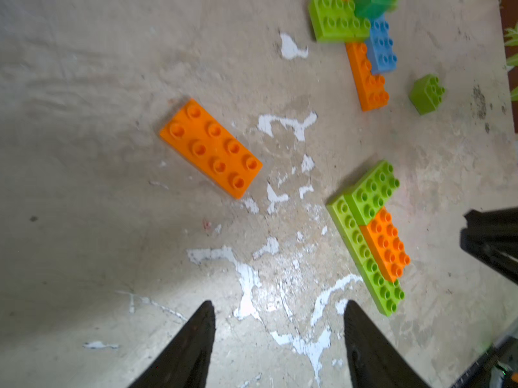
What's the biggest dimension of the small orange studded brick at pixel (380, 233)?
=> Maybe 6.3 centimeters.
